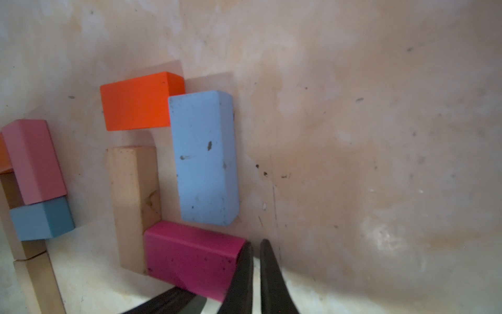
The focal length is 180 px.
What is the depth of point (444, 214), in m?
0.070
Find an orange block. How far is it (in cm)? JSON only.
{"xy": [135, 98], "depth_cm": 9.5}
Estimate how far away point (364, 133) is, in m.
0.075
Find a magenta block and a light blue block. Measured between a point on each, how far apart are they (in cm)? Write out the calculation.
Magenta block: at (190, 255), depth ≈ 9.5 cm
Light blue block: at (201, 112), depth ≈ 8.1 cm
Difference across the image ≈ 6.9 cm
Depth difference = 9.5 − 8.1 = 1.4 cm
Total distance = √(difference across the image² + depth difference²) = √(6.9² + 1.4²) = 7.0 cm
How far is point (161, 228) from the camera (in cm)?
10.8
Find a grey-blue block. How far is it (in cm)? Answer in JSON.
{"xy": [49, 218], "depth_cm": 13.9}
